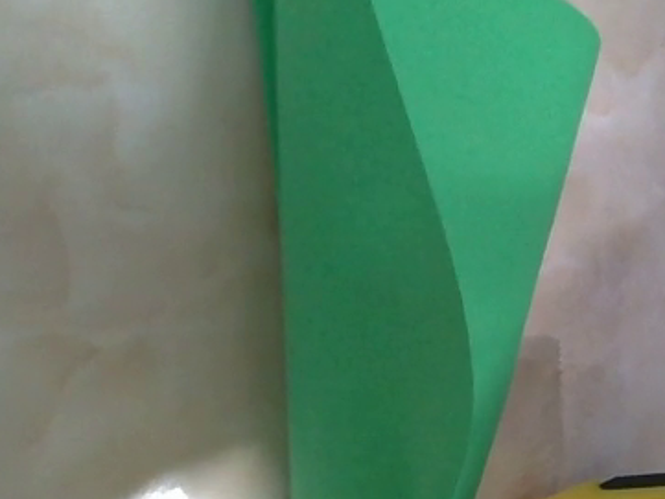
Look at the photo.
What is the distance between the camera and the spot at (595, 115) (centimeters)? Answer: 14.9 cm
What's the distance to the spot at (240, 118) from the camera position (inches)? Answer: 4.2 in
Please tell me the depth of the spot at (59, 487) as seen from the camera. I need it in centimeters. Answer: 9.8 cm
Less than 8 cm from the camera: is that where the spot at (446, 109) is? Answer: No
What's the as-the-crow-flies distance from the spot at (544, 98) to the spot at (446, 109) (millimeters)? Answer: 25 mm
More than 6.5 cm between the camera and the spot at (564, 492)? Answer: Yes
